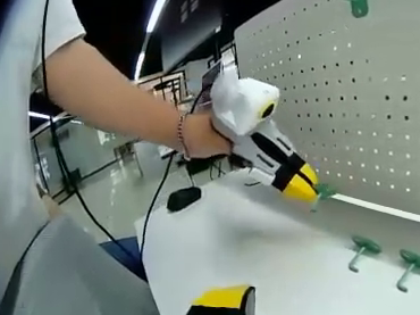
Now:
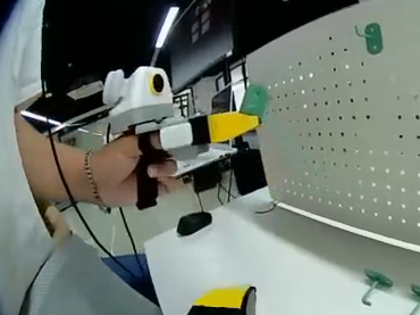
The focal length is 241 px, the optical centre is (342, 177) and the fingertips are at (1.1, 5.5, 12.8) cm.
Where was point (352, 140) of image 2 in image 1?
[338, 105]
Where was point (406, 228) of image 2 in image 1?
[395, 193]
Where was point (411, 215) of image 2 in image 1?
[399, 180]
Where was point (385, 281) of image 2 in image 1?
[373, 247]
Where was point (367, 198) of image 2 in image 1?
[354, 164]
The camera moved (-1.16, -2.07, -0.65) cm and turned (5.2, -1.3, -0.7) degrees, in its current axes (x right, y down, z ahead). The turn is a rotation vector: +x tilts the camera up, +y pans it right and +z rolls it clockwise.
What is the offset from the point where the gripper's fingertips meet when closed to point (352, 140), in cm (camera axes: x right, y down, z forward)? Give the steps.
In image 1: (338, 105)
Lens distortion: too large to triangulate
Estimated depth ≈ 36.9 cm
Right of the camera = (x − centre x) × depth ÷ focal length = (352 − 342) × 36.9 ÷ 241 = 1.5 cm
Down from the camera = (y − centre y) × depth ÷ focal length = (140 − 177) × 36.9 ÷ 241 = -5.7 cm
Offset = (right, down, depth) − fingertips = (1.5, -5.7, 36.9) − (1.1, 5.5, 12.8) = (0.4, -11.2, 24.1) cm
Between the fingers? no
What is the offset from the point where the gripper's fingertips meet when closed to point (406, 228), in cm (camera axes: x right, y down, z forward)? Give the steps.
In image 1: (395, 193)
Lens distortion: too large to triangulate
Estimated depth ≈ 35.5 cm
Right of the camera ≈ 9.8 cm
Down from the camera ≈ 7.8 cm
Offset = (right, down, depth) − fingertips = (9.8, 7.8, 35.5) − (1.1, 5.5, 12.8) = (8.7, 2.3, 22.7) cm
Between the fingers? no
